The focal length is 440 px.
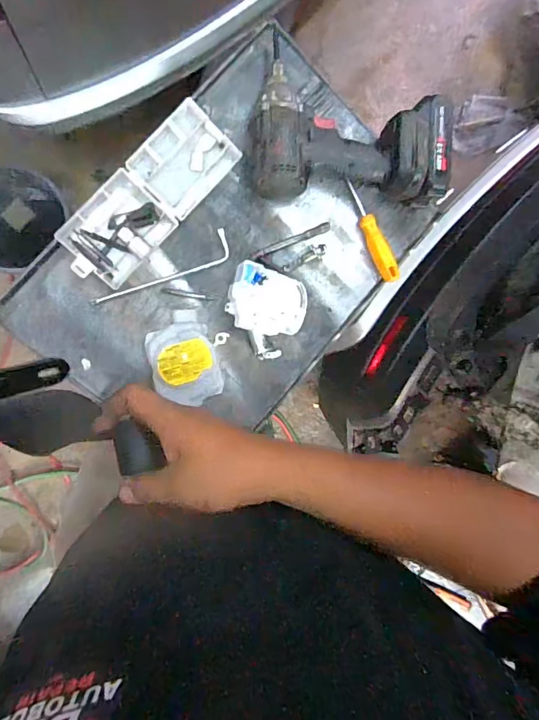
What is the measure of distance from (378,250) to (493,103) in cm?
138.0

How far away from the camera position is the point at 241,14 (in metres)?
1.037

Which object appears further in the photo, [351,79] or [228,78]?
[351,79]

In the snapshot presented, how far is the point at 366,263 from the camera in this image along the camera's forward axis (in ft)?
1.898

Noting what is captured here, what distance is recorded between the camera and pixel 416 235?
23.24 inches

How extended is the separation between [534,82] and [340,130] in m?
1.374

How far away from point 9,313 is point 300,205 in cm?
36.4

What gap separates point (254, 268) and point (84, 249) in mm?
191

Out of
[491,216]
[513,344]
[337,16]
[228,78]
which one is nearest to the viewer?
[228,78]

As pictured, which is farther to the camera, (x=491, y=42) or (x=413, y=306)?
(x=491, y=42)

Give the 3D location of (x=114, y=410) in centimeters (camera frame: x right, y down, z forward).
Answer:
(-12.9, 4.2, 36.9)

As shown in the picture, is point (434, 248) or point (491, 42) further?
point (491, 42)

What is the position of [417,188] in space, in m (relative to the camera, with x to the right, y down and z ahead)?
(0.172, -0.199, 0.513)

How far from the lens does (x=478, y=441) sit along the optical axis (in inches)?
40.11

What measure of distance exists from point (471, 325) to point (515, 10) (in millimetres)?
1272

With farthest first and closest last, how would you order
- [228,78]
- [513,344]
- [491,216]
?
[491,216] → [513,344] → [228,78]

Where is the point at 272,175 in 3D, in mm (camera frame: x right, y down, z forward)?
(4, -208, 499)

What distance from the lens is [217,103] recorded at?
0.529m

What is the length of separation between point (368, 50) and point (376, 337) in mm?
975

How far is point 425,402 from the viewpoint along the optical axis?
3.370ft

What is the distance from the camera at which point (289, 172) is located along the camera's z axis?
0.493 metres

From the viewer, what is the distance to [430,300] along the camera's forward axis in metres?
1.017

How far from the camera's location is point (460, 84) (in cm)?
152.4
